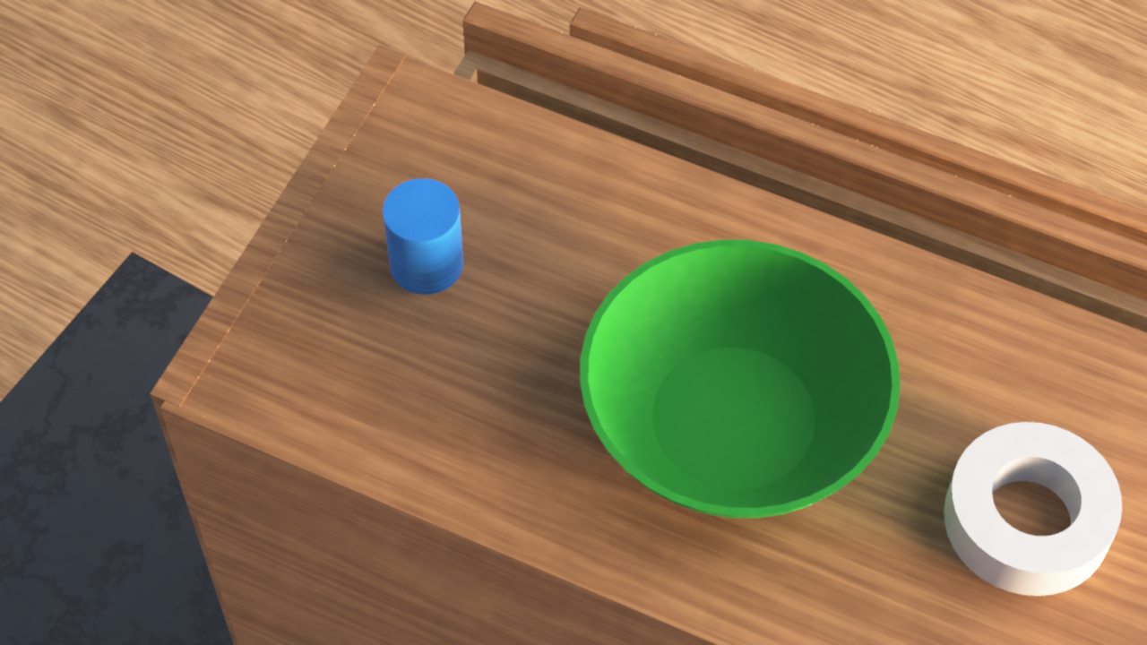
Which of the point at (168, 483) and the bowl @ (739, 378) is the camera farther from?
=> point at (168, 483)
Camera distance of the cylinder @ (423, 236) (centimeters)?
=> 80.0
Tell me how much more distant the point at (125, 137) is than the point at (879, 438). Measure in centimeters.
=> 189.4
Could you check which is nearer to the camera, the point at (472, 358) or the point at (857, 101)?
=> point at (472, 358)
